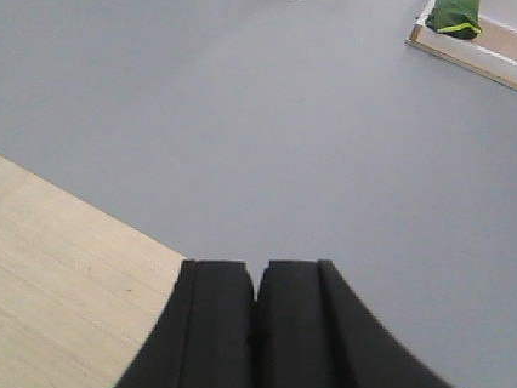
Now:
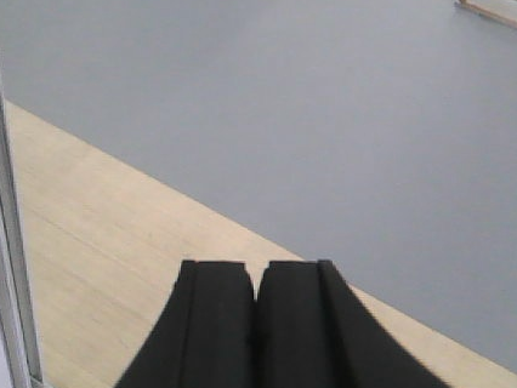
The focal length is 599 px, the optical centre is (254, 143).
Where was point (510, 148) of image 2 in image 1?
[459, 184]
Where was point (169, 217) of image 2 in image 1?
[111, 249]
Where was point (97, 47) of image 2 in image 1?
[43, 71]
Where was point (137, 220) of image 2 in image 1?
[77, 252]
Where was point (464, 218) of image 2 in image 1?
[414, 254]
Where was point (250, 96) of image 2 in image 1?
[201, 125]
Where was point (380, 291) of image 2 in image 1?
hidden
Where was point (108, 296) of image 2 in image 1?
[40, 334]
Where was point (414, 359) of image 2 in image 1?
on the gripper
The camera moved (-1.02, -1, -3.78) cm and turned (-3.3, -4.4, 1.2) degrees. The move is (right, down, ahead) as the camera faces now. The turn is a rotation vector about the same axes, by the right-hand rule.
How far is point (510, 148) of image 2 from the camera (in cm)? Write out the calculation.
Same point in image 1: (459, 184)
Lens distortion: small
Corrected for the turn = (459, 184) rotated by (3.3, 4.4, -1.2) degrees = (512, 145)
Shift in y = 145 - 148 = -3 px, too small to triangulate
Depth by eye ≈ 182.6 cm
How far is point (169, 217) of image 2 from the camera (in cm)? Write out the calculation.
Same point in image 1: (111, 249)
Lens distortion: small
Corrected for the turn = (111, 249) rotated by (3.3, 4.4, -1.2) degrees = (162, 215)
Shift in x = 162 - 169 = -7 px, too small to triangulate
Depth by eye ≈ 138.3 cm
